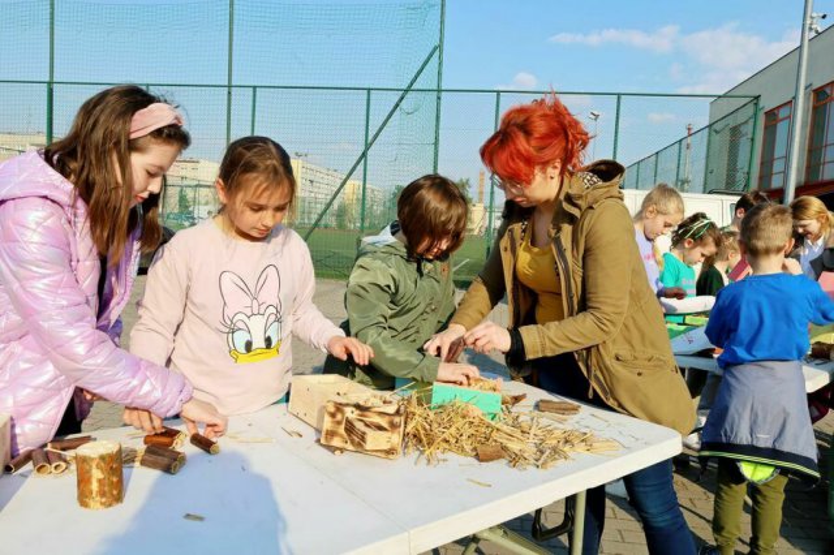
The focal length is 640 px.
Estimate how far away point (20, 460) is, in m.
1.447
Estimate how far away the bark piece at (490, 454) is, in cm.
162.3
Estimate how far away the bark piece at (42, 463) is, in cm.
143.8
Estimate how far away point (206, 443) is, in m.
1.609
